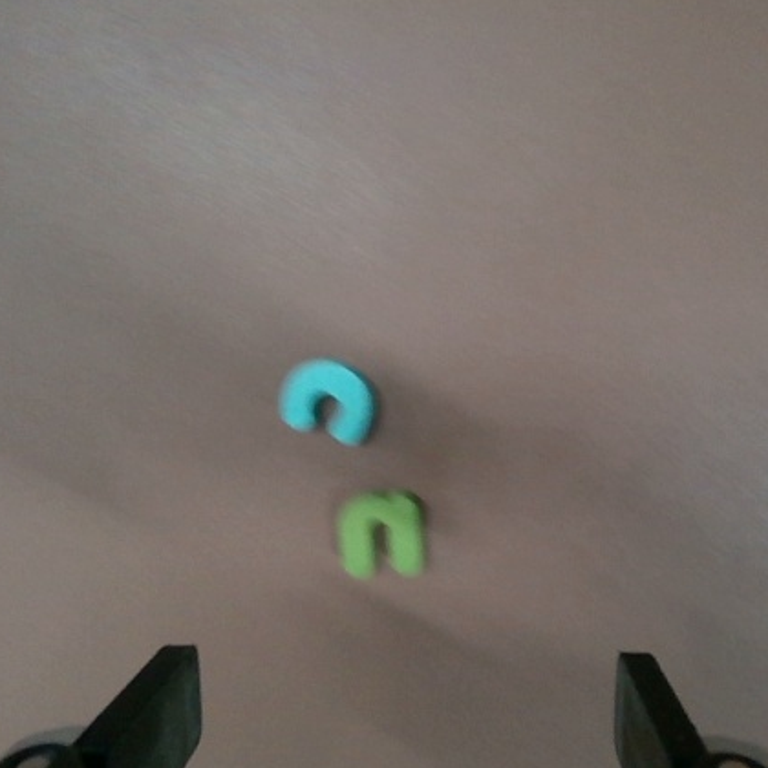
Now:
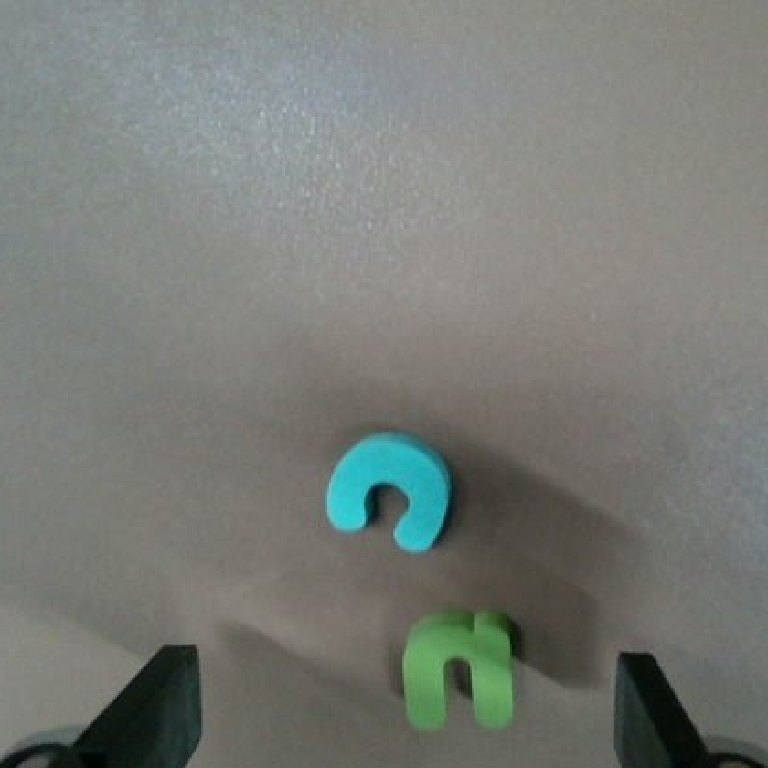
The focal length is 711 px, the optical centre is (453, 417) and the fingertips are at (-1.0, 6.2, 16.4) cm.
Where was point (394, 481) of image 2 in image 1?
[330, 391]
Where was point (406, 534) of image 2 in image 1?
[341, 432]
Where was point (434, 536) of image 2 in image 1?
[362, 437]
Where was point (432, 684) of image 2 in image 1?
[360, 541]
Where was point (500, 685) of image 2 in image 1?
[410, 542]
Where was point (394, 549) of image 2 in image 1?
[333, 445]
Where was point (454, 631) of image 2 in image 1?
[376, 503]
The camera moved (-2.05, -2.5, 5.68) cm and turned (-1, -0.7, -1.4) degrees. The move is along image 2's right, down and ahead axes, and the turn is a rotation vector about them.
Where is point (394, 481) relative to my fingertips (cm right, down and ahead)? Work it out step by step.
Match in image 1: (330, 391)
Lens distortion: small
Corrected for the turn = (330, 391) rotated by (1, 0.7, 1.4) degrees = (340, 376)
Shift in y = 376 - 481 = -105 px
Pixels from centre = 376 - 417 = -41 px
Depth = (focal length * move down - pixels from centre * move ahead) / shift = (711 * (-2.5) - (-41) * 5.68) / (-105) = (-1777.5 - (-232.88)) / (-105) = -1544.62 / (-105) = 14.7 cm
Right of the camera = (x - centre x) * depth / focal length = (394 - 453) * 14.7 / 711 = -1.2 cm
Down from the camera = (y - centre y) * depth / focal length = (481 - 417) * 14.7 / 711 = 1.3 cm
Offset = (right, down, depth) - fingertips = (-1.2, 1.3, 14.7) - (-1.0, 6.2, 16.4) = (-0.2, -4.9, -1.7) cm
Would closing now pinch that exact spot? no
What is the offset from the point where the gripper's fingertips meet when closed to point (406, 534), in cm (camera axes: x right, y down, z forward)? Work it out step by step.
Match in image 1: (341, 432)
Lens distortion: small
Corrected for the turn = (341, 432) rotated by (1, 0.7, 1.4) degrees = (350, 417)
Shift in y = 417 - 534 = -117 px
Pixels from centre = 417 - 417 = 0 px
Depth = (focal length * move down - pixels from centre * move ahead) / shift = (711 * (-2.5) - 0 * 5.68) / (-117) = (-1777.5 - 0) / (-117) = -1777.5 / (-117) = 15.2 cm
Right of the camera = (x - centre x) * depth / focal length = (406 - 453) * 15.2 / 711 = -1.0 cm
Down from the camera = (y - centre y) * depth / focal length = (534 - 417) * 15.2 / 711 = 2.5 cm
Offset = (right, down, depth) - fingertips = (-1.0, 2.5, 15.2) - (-1.0, 6.2, 16.4) = (0.0, -3.7, -1.2) cm
Would closing now pinch that exact spot? no
